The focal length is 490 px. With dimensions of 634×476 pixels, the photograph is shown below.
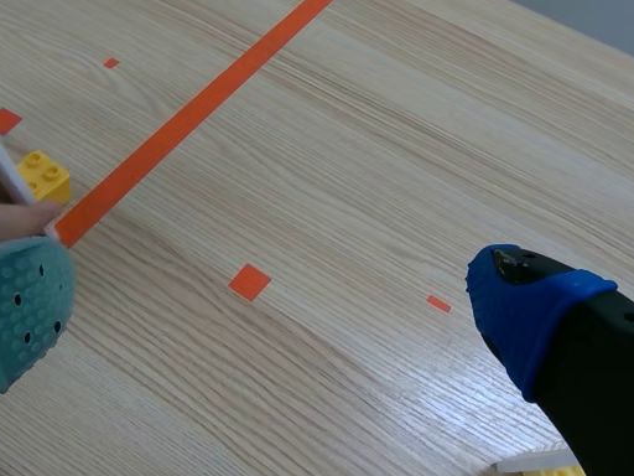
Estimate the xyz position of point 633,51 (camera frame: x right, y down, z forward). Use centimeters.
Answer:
(82.7, -48.8, 126.1)

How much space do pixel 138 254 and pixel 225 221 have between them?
59 millimetres

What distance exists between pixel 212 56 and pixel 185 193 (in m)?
0.135

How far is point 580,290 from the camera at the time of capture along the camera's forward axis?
8.0cm

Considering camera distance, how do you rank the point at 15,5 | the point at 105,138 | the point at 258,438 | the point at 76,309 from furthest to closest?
the point at 15,5
the point at 105,138
the point at 76,309
the point at 258,438

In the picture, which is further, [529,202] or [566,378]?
[529,202]

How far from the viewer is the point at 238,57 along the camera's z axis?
1.305ft

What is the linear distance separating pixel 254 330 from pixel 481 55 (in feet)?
1.045

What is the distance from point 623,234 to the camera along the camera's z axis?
35.2 cm

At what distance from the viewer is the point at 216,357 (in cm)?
27.8

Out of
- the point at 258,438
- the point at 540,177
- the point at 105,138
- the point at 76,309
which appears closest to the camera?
the point at 258,438

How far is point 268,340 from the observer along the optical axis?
0.939ft

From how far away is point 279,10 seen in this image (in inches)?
16.98

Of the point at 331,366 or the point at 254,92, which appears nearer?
the point at 331,366

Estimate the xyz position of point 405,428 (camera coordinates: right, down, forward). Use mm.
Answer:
(50, 107, 270)

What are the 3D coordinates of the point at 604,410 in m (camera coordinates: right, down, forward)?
(0.045, 0.027, 0.075)

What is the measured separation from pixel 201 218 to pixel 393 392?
0.163 m

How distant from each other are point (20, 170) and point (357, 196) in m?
0.216

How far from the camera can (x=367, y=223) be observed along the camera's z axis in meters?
0.333

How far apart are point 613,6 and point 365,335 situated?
1254 mm

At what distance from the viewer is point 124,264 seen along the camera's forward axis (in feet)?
0.982

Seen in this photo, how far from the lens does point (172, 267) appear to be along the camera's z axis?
0.302 meters

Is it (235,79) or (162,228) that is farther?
(235,79)
